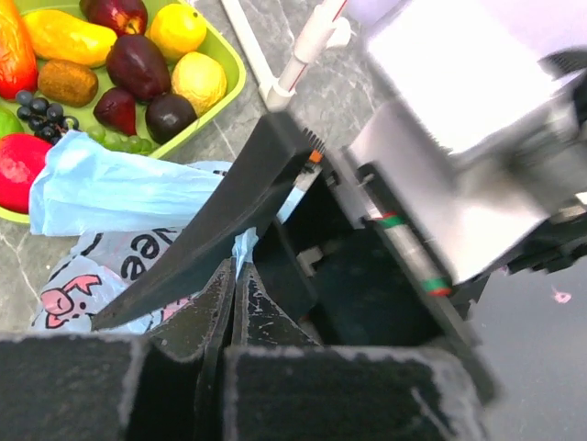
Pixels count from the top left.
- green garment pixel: Not found.
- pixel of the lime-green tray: [229, 57]
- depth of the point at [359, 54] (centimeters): 74.5
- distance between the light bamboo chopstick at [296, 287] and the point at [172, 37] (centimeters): Not in this picture.
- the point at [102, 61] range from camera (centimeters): 48.3
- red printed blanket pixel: Not visible.
